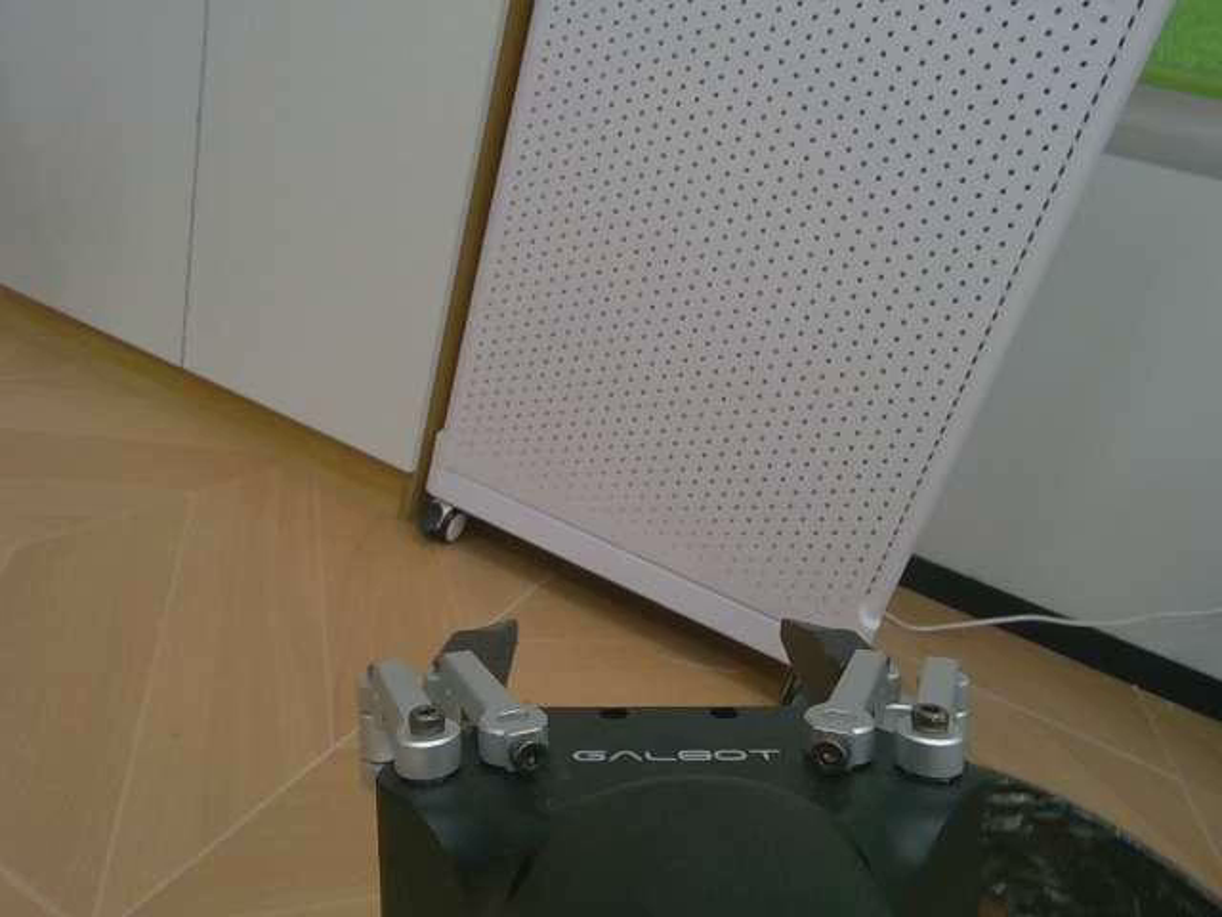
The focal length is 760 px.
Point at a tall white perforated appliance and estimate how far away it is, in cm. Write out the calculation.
Location: (778, 220)
Edges: (511, 112), (1006, 345)
Size in the image = sqrt((1006 - 511)**2 + (345 - 112)**2) = 547 px
True size ~ 53.6 cm
Depth = focal length * true size / size in the image = 760 * 53.6 / 547 = 74.5 cm
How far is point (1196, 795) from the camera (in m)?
0.904
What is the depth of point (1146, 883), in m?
0.356
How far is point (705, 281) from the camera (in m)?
0.744
